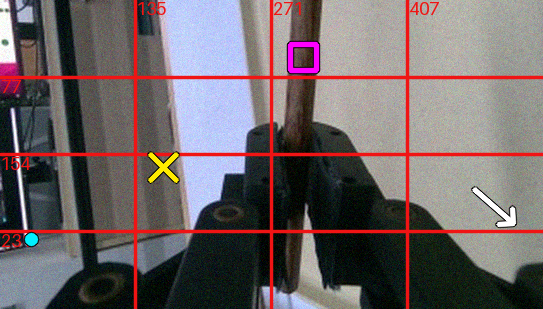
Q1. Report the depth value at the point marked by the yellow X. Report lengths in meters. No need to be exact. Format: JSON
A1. {"answer_m": 1.5}

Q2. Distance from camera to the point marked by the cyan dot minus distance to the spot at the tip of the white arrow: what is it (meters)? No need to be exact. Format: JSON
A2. {"answer_m": 1.4}

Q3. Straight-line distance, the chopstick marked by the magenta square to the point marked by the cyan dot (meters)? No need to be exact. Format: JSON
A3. {"answer_m": 1.8}

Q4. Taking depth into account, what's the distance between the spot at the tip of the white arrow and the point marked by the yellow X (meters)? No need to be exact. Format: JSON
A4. {"answer_m": 1.5}

